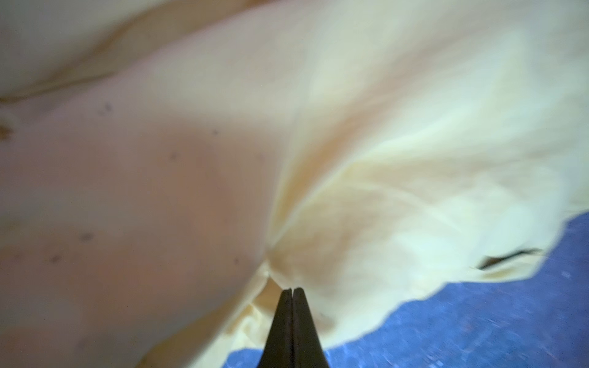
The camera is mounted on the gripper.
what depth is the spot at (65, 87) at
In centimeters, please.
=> About 9 cm.
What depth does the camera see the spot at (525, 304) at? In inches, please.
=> About 8 in.
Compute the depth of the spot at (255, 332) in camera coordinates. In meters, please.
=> About 0.12 m.
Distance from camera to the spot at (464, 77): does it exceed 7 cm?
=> Yep.
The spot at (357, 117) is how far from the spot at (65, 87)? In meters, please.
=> About 0.13 m.
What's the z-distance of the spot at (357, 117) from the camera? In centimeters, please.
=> About 10 cm.
